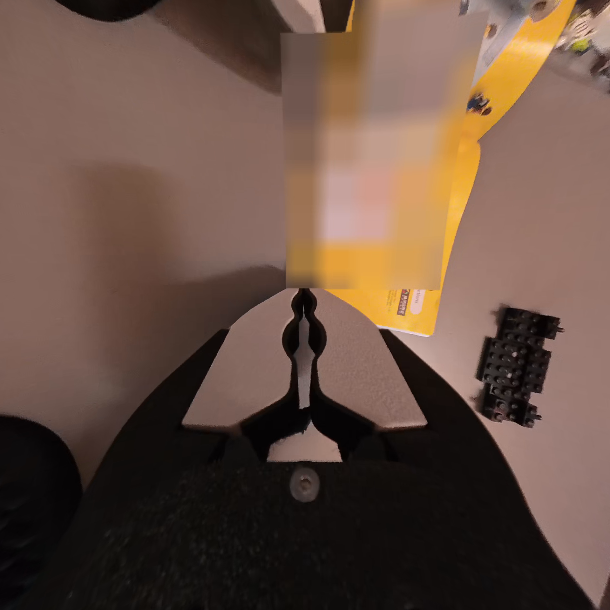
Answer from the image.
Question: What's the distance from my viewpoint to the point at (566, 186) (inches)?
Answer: Approx. 7.3 in

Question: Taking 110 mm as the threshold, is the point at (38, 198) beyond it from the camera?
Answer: Yes

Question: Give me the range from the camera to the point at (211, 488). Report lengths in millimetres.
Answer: Approx. 49 mm

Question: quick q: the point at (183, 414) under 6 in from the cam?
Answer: Yes

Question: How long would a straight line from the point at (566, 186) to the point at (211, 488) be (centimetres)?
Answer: Approx. 27.6 cm

